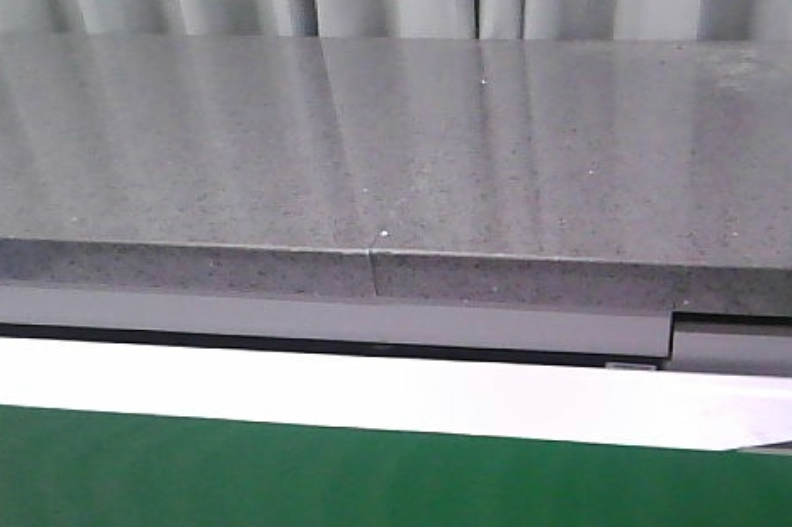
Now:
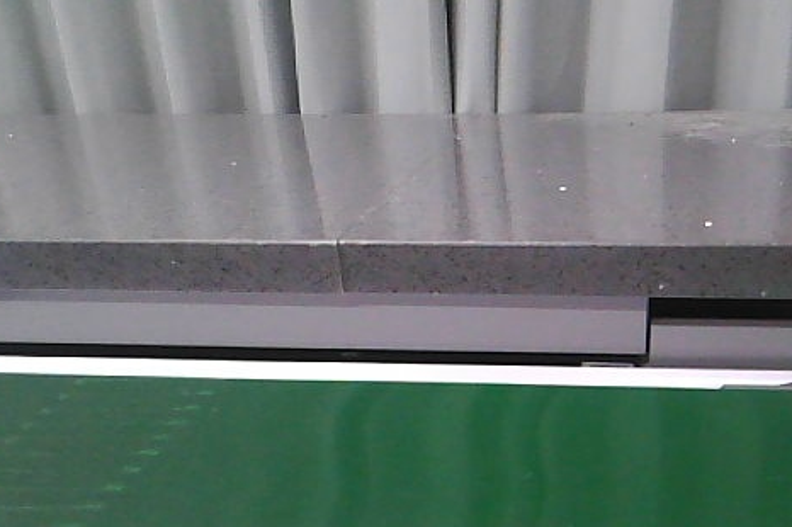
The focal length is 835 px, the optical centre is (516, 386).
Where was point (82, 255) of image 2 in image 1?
[122, 254]
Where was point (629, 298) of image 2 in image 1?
[654, 311]
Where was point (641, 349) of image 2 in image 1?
[664, 352]
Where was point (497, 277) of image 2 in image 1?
[525, 289]
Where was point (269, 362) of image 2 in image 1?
[305, 354]
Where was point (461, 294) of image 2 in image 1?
[490, 302]
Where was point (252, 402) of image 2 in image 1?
[301, 454]
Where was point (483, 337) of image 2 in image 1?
[511, 338]
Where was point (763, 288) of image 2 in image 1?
[786, 307]
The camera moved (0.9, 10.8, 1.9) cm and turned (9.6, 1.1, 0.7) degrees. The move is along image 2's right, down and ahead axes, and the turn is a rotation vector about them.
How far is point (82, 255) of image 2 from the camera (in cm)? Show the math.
Same point in image 1: (122, 254)
Lens distortion: small
Corrected for the turn = (122, 254) rotated by (-9.6, -1.1, -0.7) degrees = (106, 399)
Parallax in y = 399 - 255 = 144 px
Pixels from centre = 399 - 386 = 13 px
Depth = (focal length * move down - pixels from centre * move ahead) / parallax = (835 * 10.8 - 13 * 1.9) / 144 = (9018 - 24.7) / 144 = 8993.3 / 144 = 62.5 cm
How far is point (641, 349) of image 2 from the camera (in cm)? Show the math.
Same point in image 1: (664, 352)
Lens distortion: small
Corrected for the turn = (664, 352) rotated by (-9.6, -1.1, -0.7) degrees = (649, 491)
Parallax in y = 491 - 349 = 142 px
Pixels from centre = 491 - 386 = 105 px
Depth = (focal length * move down - pixels from centre * move ahead) / parallax = (835 * 10.8 - 105 * 1.9) / 142 = (9018 - 199.5) / 142 = 8818.5 / 142 = 62.1 cm
